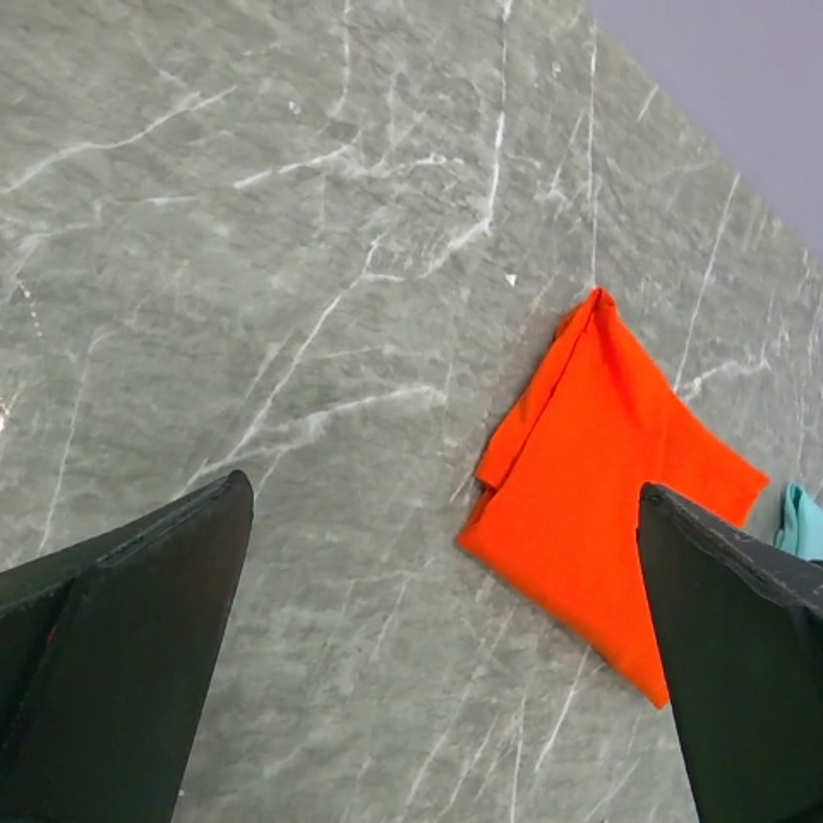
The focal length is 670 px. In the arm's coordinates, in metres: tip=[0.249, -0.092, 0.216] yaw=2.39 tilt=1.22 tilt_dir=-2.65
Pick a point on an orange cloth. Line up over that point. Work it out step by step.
Orange cloth: pixel (599, 427)
Where the gripper would land: (155, 526)
Gap right in the picture ≈ 0.283 m
Gap up in the picture ≈ 0.081 m
Picture right, in the arm's axes = (cos(yaw), sin(yaw)) = (cos(2.39), sin(2.39)) = (-0.731, 0.683)
Picture up, in the arm's axes = (-sin(yaw), cos(yaw)) = (-0.683, -0.731)
Move = gap right * picture right + gap up * picture up = 0.283 * (-0.731, 0.683) + 0.081 * (-0.683, -0.731) = (-0.262, 0.134) m
Target = tip + move = (0.249, -0.092) + (-0.262, 0.134) = (-0.013, 0.042) m
Length of the move = sqrt((-0.262)^2 + 0.134^2) = 0.294 m
Lined up before the move (within 0.02 m)? 0.294 >= 0.02, so no
